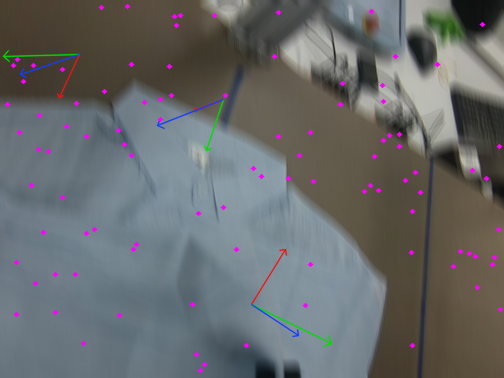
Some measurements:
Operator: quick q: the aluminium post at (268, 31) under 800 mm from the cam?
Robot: yes
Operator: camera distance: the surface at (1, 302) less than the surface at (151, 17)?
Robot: yes
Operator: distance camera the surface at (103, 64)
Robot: 373 mm
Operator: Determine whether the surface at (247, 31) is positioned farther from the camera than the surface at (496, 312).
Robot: no
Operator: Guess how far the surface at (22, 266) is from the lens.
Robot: 297 mm
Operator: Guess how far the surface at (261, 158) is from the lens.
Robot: 451 mm
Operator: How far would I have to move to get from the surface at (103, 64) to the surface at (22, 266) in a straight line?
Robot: 208 mm
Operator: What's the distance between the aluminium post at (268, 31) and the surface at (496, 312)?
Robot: 645 mm
